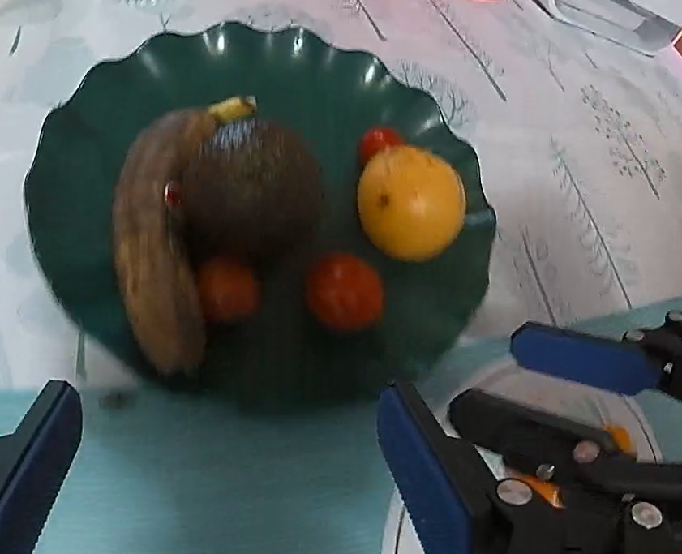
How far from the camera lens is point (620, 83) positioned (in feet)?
1.520

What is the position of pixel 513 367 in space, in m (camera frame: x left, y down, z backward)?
(-0.096, 0.048, -0.259)

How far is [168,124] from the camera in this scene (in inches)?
8.95

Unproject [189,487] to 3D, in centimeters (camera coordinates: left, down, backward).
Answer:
(5.9, 8.9, -18.8)

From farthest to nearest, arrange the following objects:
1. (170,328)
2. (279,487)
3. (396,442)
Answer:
(279,487) > (170,328) > (396,442)

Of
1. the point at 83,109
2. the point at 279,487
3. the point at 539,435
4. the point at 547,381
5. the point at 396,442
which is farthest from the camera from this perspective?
the point at 547,381

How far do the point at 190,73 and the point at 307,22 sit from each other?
128 millimetres

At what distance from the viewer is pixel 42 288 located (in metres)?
0.206

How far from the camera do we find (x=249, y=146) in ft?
0.633

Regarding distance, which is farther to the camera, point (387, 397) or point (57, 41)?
point (57, 41)

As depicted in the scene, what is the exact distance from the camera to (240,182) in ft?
0.623

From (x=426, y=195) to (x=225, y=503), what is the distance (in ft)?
0.527

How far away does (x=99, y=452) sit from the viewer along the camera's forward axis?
0.599 feet

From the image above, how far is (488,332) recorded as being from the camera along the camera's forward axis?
0.868ft

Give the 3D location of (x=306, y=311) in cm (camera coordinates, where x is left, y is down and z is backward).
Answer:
(1.6, 1.6, -23.2)

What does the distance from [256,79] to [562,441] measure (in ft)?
0.856

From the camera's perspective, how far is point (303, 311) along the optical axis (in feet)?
0.761

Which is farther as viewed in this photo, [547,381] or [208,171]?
[547,381]

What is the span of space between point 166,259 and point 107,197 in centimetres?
6.9

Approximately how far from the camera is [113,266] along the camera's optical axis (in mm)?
208

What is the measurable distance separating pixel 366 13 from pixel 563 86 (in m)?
0.196

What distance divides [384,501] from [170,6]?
36.3cm

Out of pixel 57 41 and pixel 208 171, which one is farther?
pixel 57 41
